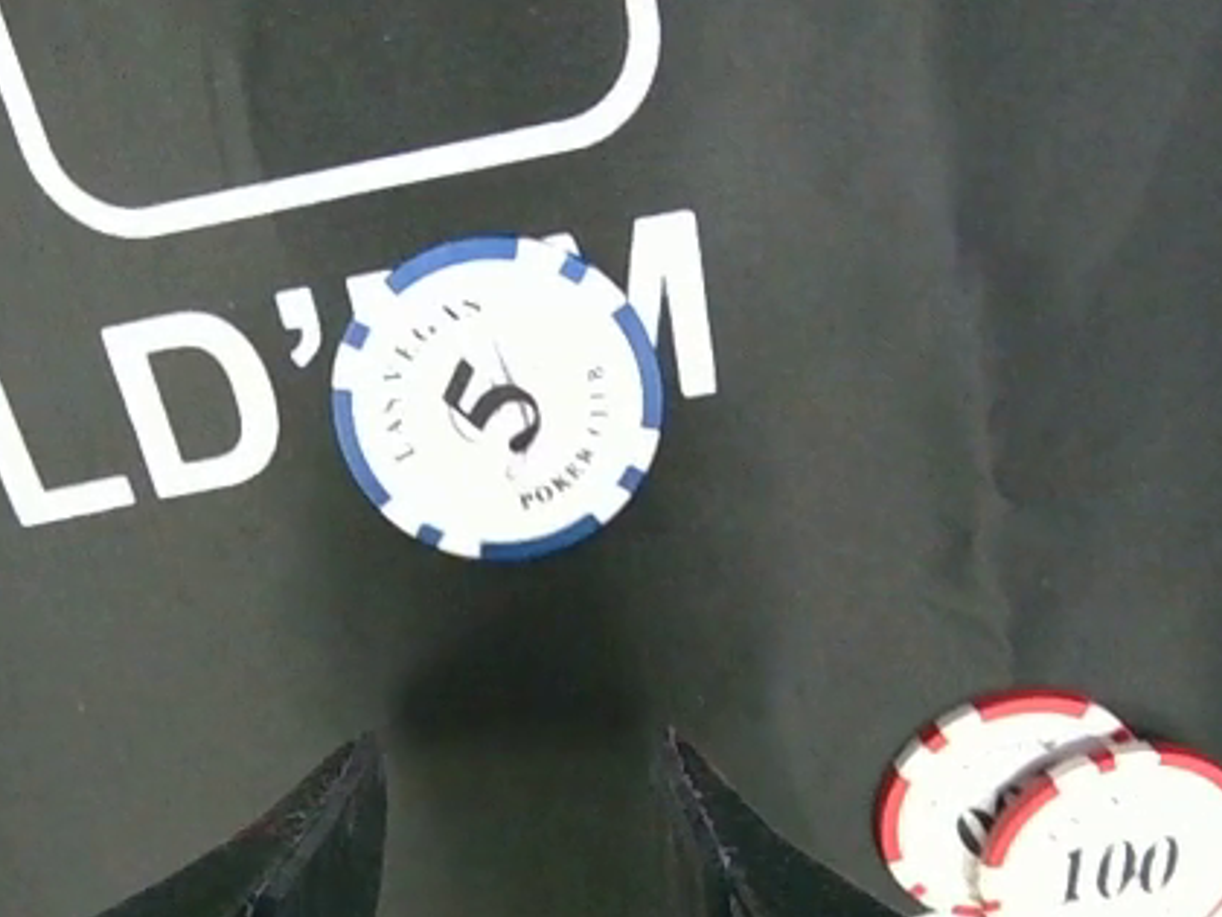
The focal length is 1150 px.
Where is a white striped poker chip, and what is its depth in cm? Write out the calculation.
Location: (501, 397)
Edge pixels: (333, 398), (661, 398)
Span in pixels = 661 − 333 = 328 px
Physical span ≈ 4.0 cm
Distance from the camera = focal length × physical span ÷ span in pixels = 1150 × 4.0 ÷ 328 = 14.0 cm
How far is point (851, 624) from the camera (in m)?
0.156
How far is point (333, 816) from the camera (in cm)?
11.7
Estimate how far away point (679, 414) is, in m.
0.142
